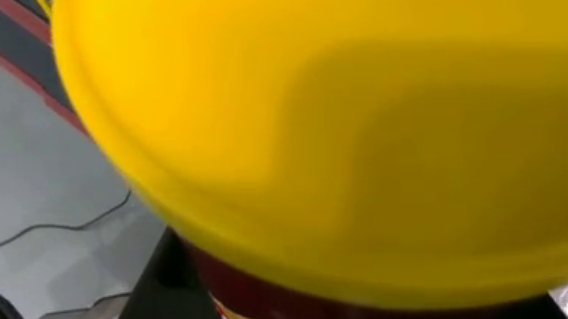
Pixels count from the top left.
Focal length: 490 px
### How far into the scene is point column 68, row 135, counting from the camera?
134.6 cm

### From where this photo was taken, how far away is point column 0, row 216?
129.1 cm

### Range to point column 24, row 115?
138.4 cm

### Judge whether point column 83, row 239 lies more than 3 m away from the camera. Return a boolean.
false

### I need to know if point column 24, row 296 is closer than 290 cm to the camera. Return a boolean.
true

